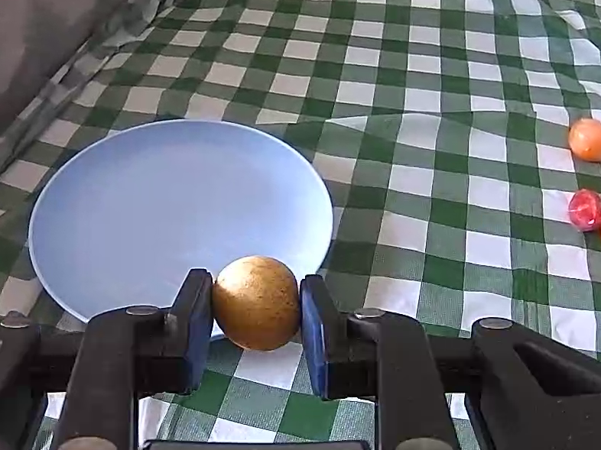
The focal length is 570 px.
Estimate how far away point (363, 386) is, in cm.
9.1
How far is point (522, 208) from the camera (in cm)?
39.4
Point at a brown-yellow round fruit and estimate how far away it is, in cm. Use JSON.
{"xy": [257, 302], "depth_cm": 12.0}
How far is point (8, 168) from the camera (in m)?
0.427
